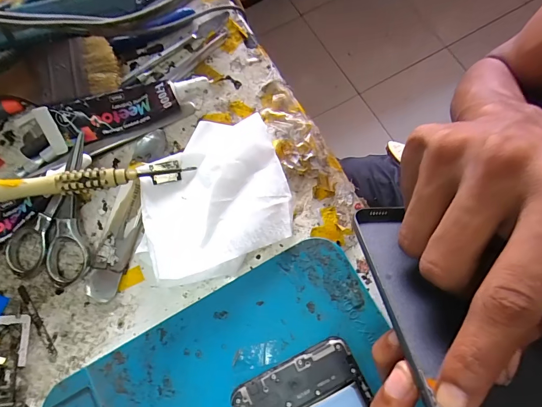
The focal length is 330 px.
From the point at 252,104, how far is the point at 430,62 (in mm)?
1233

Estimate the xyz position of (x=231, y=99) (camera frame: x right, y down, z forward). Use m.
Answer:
(-0.029, -0.075, 0.242)

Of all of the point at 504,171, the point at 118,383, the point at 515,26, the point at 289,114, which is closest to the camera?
the point at 504,171

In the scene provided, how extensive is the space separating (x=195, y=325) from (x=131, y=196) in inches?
3.62

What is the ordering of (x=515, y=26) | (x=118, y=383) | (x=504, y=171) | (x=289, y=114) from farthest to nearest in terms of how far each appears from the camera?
(x=515, y=26), (x=289, y=114), (x=118, y=383), (x=504, y=171)

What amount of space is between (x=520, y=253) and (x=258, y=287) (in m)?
0.137

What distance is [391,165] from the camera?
1.687ft

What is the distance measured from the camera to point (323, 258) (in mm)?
209

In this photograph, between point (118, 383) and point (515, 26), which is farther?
point (515, 26)

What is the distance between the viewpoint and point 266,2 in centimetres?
121.0

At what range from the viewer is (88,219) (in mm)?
220

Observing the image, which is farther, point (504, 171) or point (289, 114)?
point (289, 114)

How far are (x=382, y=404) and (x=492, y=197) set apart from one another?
87 millimetres

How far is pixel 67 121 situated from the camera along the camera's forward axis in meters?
0.218

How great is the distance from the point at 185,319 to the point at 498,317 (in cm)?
16.0

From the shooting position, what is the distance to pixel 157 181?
0.216 m

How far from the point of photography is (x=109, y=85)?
0.227 m

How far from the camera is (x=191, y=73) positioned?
0.812 feet

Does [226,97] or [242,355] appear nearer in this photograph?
[242,355]

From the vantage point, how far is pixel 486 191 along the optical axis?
0.122m

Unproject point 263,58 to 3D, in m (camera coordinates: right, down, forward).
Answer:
(-0.006, -0.108, 0.251)

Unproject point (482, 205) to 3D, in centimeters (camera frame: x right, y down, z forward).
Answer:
(7.7, 0.1, 12.2)

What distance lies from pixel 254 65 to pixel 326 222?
0.421ft
